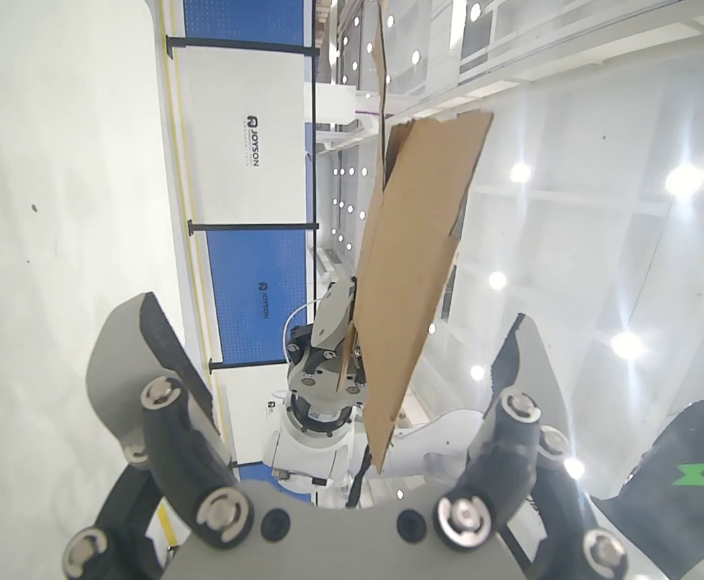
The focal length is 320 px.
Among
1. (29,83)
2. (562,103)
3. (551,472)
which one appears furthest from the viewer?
(562,103)

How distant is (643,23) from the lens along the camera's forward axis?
3.006 metres

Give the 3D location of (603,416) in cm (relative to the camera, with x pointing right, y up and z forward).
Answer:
(311.7, -156.5, 379.0)

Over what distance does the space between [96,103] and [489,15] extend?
6185mm

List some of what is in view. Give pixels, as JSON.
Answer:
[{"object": "carton", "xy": [407, 263]}]

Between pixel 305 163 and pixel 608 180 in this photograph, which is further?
pixel 608 180

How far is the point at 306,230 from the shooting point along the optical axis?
10.064 ft

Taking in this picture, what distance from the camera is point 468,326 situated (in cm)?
562.1

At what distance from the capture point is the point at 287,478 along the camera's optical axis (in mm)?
334

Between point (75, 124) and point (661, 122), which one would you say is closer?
point (75, 124)

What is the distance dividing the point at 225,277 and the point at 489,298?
4110 millimetres

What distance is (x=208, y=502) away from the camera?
5.6 centimetres

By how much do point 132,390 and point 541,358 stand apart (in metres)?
0.116

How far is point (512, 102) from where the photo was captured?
4.851 m

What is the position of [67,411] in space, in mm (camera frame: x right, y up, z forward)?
(-252, -107, 263)

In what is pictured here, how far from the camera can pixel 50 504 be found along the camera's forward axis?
0.227 m

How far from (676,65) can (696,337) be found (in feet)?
9.408

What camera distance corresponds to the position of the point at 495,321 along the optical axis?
513.9cm
